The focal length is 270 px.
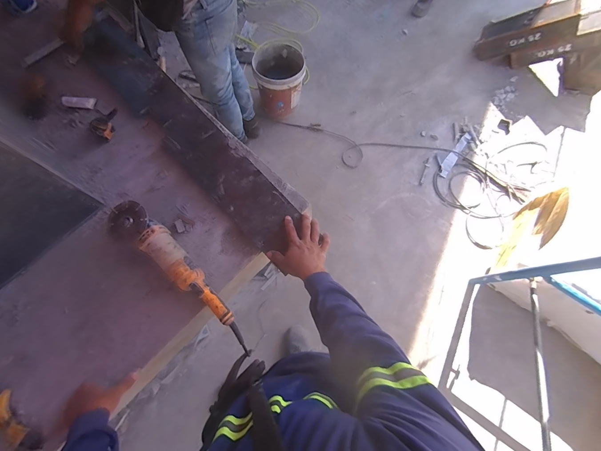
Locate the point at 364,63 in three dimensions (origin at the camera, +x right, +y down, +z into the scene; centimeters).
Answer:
(47.0, -118.2, 197.6)

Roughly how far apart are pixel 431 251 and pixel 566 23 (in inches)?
64.49

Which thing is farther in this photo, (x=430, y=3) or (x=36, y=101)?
(x=430, y=3)

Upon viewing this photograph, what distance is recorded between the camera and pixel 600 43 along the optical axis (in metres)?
1.654

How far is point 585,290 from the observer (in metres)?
1.059

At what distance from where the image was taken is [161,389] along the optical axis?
127.8cm

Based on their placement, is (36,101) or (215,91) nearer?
(36,101)

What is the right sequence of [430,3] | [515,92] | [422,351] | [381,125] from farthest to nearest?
[430,3] → [515,92] → [381,125] → [422,351]

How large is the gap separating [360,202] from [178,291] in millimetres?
1176

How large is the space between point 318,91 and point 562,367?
2.022 metres

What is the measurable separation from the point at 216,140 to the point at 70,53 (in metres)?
0.629

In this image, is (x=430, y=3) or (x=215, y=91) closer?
(x=215, y=91)

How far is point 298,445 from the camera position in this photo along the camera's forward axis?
281mm

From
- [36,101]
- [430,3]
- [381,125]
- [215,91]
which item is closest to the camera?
[36,101]

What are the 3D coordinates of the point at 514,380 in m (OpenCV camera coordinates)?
(0.988, 0.715, 1.250)

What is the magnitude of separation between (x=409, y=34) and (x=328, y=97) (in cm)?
88.0

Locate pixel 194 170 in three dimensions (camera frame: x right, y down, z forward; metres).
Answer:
(-0.310, -0.160, 0.788)

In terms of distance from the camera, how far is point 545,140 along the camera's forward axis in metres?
1.757

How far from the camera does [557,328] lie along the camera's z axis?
1.287 m

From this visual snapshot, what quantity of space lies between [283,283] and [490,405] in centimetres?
113.3

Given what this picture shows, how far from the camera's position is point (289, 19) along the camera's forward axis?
204.9 cm

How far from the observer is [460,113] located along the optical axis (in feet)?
5.909

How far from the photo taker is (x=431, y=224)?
1557mm
